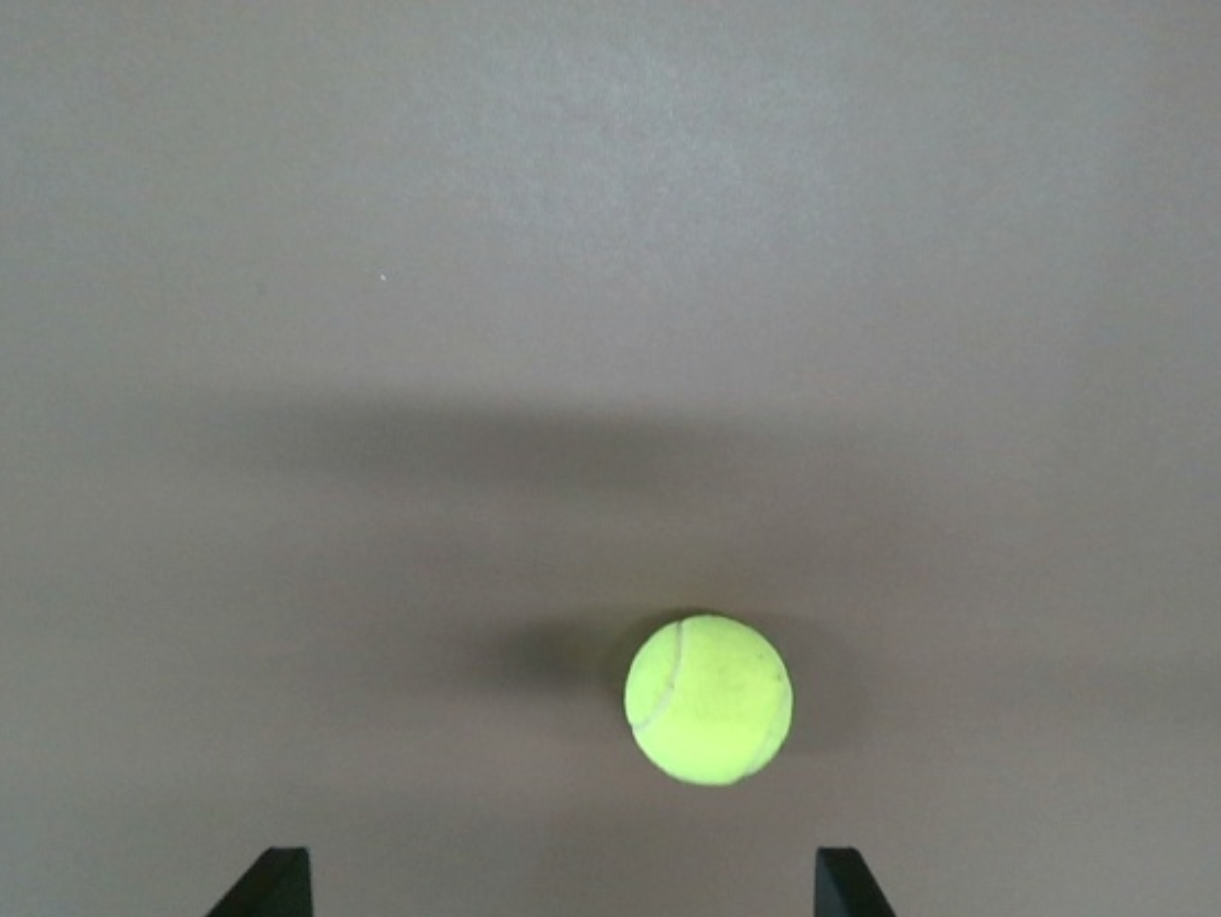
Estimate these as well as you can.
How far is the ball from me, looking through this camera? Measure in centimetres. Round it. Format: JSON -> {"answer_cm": 32}
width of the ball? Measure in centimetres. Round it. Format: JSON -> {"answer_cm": 7}
